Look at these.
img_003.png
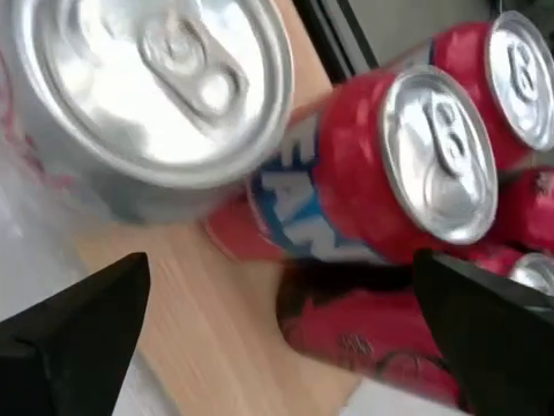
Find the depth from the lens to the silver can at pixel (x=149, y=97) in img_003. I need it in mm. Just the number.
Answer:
105
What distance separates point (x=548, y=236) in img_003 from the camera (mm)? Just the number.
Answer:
168
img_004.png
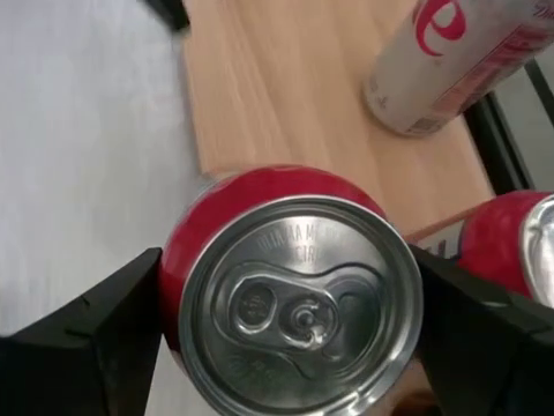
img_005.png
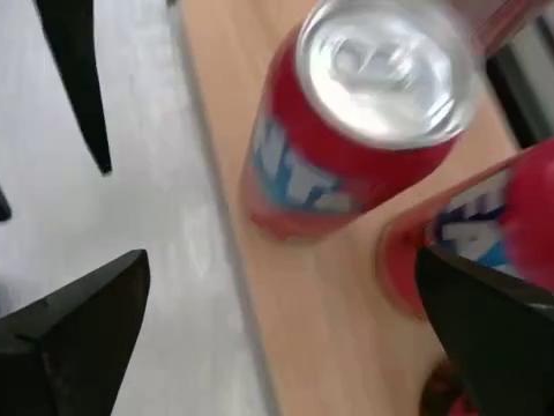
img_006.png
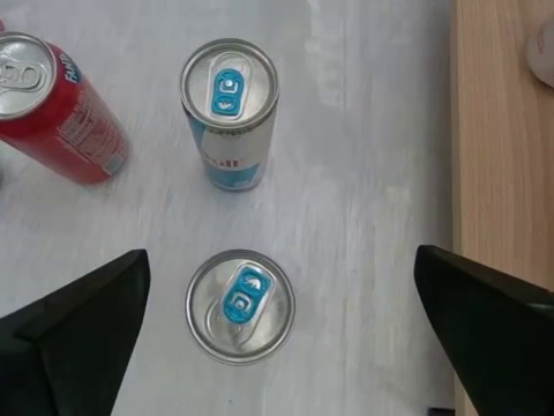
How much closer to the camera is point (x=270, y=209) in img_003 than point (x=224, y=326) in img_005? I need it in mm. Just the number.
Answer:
84
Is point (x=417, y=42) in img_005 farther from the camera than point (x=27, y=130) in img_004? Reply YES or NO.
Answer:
NO.
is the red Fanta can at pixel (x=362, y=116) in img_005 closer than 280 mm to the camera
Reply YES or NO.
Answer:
YES.
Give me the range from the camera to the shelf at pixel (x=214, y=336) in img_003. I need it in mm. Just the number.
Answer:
204
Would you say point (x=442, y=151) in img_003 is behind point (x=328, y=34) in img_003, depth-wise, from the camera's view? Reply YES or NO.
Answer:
NO.
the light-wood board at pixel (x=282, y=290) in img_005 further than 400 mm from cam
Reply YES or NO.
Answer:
NO.
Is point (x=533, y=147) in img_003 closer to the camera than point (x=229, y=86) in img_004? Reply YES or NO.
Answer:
YES.
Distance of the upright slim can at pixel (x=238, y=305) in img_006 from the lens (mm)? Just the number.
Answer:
172
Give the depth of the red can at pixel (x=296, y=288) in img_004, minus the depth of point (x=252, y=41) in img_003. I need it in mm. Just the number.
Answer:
-40
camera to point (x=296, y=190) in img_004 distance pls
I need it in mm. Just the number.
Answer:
85
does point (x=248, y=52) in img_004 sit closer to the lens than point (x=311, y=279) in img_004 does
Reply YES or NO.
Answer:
NO.
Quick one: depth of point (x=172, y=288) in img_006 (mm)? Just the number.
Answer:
301
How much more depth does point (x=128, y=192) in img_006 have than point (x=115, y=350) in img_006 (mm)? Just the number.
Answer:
232
